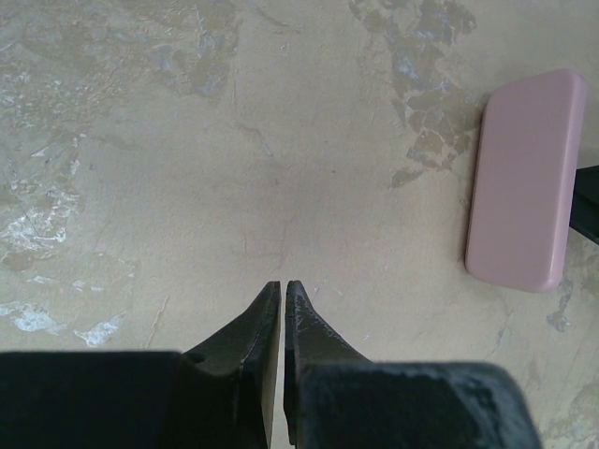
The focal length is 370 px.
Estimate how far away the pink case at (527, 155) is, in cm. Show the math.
Actual size ≈ 15.9 cm
Edges: (510, 286), (539, 75)
Size in pixels = √((539 − 510)² + (286 − 75)²) = 213 px
Distance = focal length × actual size ÷ size in pixels = 370 × 15.9 ÷ 213 = 27.6 cm
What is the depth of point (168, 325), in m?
0.240
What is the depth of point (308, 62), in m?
0.266
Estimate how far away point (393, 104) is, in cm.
29.4
